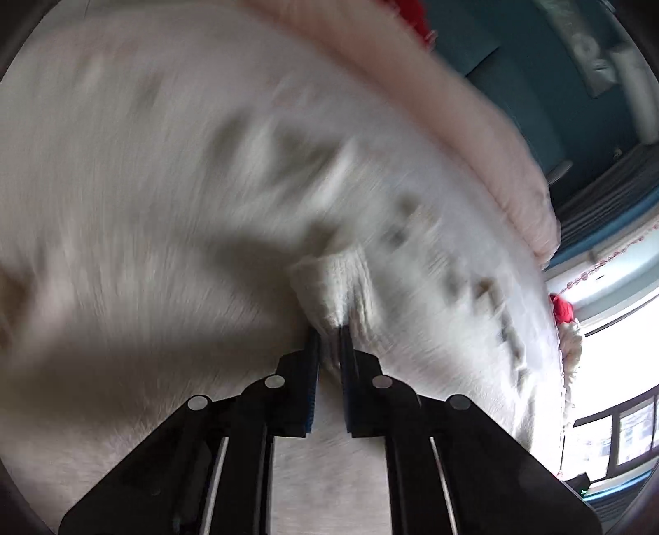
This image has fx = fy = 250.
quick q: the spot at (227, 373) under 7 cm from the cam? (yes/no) no
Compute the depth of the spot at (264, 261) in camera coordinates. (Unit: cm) about 13.1 cm
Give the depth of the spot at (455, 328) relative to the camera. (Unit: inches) about 8.0 in
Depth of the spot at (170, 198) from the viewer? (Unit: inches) about 4.3 in
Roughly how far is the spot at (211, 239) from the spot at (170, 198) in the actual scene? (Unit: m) about 0.032 m
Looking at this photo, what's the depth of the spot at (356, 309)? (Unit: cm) about 14.6 cm
